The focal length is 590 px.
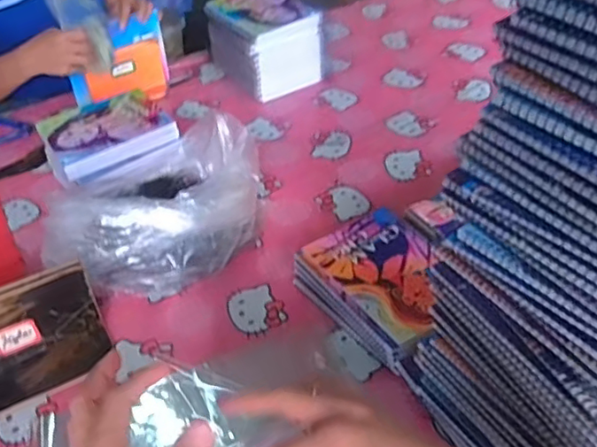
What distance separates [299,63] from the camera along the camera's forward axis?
4.007 feet

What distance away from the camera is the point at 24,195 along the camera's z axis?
3.297 feet

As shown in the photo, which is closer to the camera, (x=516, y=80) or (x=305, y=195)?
(x=516, y=80)

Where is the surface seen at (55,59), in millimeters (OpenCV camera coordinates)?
(-457, -307, 1080)

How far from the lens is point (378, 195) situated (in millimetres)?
988

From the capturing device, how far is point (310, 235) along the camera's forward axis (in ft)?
3.005

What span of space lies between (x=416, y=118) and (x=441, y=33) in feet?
1.207

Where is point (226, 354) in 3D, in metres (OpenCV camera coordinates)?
(-0.094, 0.169, 0.743)

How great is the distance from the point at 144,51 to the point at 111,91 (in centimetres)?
10.6

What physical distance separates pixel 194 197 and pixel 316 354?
0.846 feet

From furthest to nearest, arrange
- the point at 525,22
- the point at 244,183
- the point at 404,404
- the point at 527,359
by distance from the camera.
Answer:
the point at 244,183
the point at 404,404
the point at 527,359
the point at 525,22

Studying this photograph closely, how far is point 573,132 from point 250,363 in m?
0.493

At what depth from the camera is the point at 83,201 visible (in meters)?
0.765

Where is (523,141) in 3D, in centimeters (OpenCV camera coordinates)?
(13.4, -4.9, 38.2)

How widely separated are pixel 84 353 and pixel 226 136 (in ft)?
1.193

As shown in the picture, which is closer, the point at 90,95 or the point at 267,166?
the point at 267,166

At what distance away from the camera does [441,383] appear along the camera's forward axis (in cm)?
60.3

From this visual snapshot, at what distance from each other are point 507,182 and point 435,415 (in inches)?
12.79

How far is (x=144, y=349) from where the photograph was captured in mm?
746

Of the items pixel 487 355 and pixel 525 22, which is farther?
pixel 487 355

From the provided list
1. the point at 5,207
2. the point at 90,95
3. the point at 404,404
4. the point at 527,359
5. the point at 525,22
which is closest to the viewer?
the point at 525,22

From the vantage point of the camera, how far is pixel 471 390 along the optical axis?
56.4cm

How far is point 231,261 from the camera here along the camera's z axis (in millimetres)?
867
